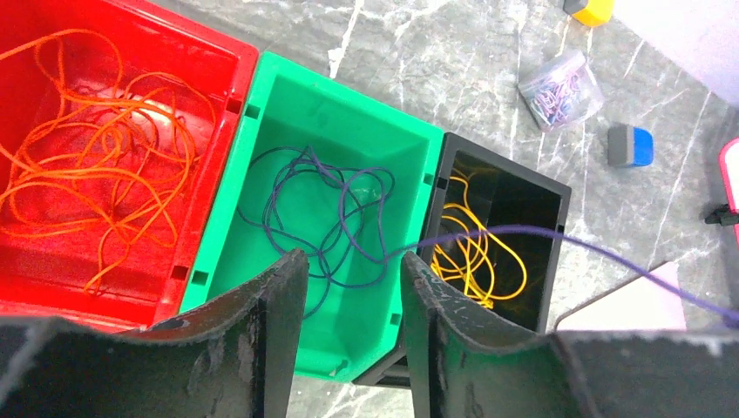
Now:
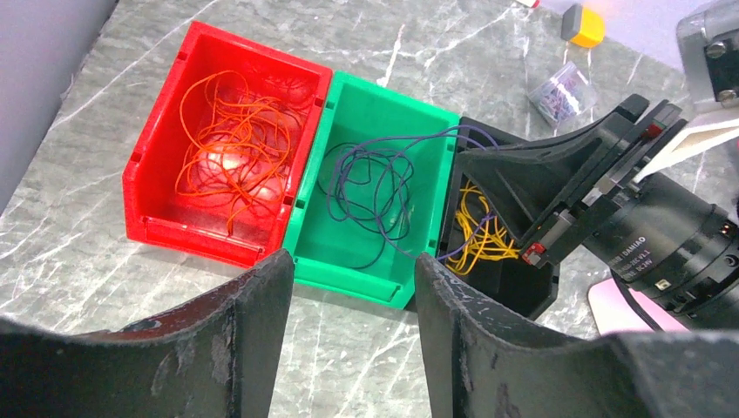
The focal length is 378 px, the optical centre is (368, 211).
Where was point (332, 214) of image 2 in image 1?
[257, 250]
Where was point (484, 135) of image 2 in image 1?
[472, 158]
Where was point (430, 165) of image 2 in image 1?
[396, 193]
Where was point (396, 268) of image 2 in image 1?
[342, 322]
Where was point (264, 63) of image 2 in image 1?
[139, 26]
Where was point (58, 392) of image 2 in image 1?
on the gripper
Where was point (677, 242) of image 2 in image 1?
out of view
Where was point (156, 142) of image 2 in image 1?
out of view
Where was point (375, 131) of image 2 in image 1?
[322, 134]
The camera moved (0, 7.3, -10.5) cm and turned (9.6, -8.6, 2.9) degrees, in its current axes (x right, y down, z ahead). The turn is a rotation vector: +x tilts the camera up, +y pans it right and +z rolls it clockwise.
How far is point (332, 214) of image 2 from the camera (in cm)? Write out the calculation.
In image 1: (257, 250)
Lens distortion: small
With the camera's turn undone = (257, 250) rotated by (-9.6, 8.6, -2.9) degrees = (318, 318)
Parallax in y = 318 - 214 = 104 px
Pixels from centre = 318 - 211 = 107 px
Depth = (focal length × move down - pixels from centre × move ahead) / parallax = (378 × 7.3 - 107 × (-10.5)) / 104 = (2759.4 - (-1123.5)) / 104 = 3882.9 / 104 = 37.3 cm
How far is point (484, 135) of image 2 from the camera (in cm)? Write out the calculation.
In image 1: (472, 158)
Lens distortion: small
With the camera's turn undone = (472, 158) rotated by (-9.6, 8.6, -2.9) degrees = (533, 214)
Parallax in y = 214 - 135 = 79 px
Pixels from centre = 214 - 211 = 3 px
Depth = (focal length × move down - pixels from centre × move ahead) / parallax = (378 × 7.3 - 3 × (-10.5)) / 79 = (2759.4 - (-31.5)) / 79 = 2790.9 / 79 = 35.3 cm
